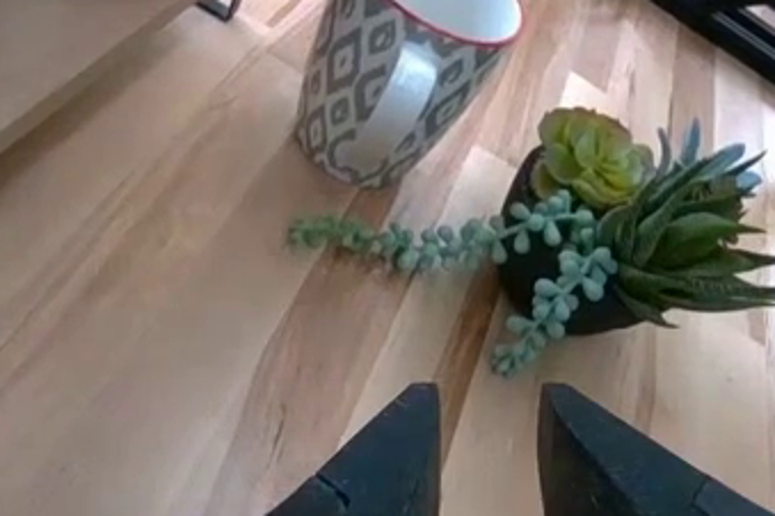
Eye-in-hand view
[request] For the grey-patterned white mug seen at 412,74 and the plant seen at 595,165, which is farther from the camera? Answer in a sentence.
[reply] Of the grey-patterned white mug seen at 412,74 and the plant seen at 595,165, the more remote from the camera is the plant.
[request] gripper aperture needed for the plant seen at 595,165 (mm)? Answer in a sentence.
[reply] The plant seen at 595,165 is roughly 53 mm across.
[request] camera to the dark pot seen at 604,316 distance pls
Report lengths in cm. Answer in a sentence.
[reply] In camera coordinates, the dark pot seen at 604,316 has a depth of 33.5 cm.
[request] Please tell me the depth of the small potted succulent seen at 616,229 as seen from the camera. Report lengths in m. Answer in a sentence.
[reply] The camera is separated from the small potted succulent seen at 616,229 by 0.320 m.
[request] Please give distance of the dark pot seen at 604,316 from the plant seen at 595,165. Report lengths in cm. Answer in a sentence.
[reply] The distance of the dark pot seen at 604,316 from the plant seen at 595,165 is about 7.0 cm.
